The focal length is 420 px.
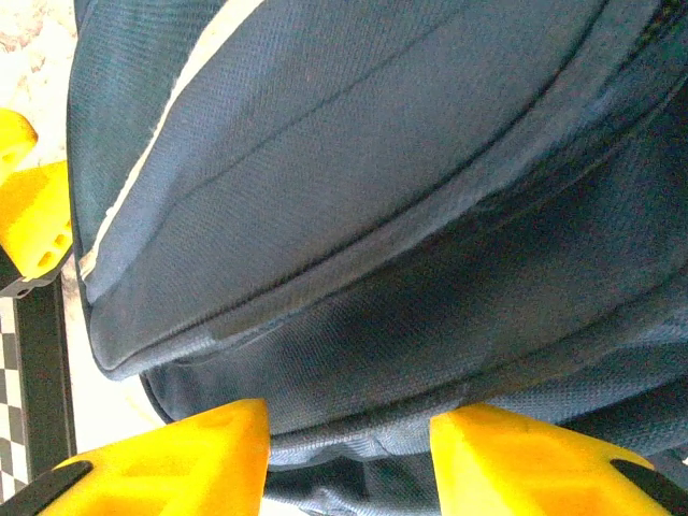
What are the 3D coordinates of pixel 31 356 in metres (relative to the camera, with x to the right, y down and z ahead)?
(-0.331, 0.104, 0.437)

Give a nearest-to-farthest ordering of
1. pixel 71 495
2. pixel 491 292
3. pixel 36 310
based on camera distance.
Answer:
pixel 71 495 < pixel 491 292 < pixel 36 310

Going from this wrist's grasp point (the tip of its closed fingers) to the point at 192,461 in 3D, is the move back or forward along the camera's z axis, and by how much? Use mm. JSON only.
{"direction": "back", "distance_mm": 25}

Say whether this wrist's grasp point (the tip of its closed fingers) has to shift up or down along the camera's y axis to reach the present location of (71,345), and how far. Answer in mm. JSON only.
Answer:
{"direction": "down", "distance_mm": 61}

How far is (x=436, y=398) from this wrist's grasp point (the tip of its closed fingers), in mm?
22

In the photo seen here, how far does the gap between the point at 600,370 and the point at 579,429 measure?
0.014 metres

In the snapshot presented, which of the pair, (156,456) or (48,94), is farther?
(48,94)

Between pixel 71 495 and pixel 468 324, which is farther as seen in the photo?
pixel 468 324

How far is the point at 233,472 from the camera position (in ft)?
0.227

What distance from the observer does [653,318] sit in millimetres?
66

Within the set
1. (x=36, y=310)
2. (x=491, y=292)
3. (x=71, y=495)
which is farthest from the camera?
(x=36, y=310)

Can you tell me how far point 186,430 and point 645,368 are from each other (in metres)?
0.083

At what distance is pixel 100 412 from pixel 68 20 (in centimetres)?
40.4

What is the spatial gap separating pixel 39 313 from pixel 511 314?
1.699ft

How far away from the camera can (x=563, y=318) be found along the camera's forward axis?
72 mm

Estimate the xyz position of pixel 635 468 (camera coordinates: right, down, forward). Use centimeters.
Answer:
(4.3, 3.1, 6.1)

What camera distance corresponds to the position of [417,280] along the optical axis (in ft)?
0.283

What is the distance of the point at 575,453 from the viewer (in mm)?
65

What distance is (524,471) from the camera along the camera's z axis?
6.1 cm

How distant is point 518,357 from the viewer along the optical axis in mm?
75

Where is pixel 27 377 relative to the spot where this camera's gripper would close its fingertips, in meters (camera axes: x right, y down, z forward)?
(-0.332, 0.089, 0.338)

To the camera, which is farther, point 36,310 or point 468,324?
point 36,310

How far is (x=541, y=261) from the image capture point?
0.247ft

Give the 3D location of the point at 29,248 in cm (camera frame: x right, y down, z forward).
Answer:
(-14.2, -0.4, 18.7)

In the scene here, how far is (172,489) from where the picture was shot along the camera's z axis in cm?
5.9

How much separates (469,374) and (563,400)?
0.019m

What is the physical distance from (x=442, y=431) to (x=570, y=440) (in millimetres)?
23
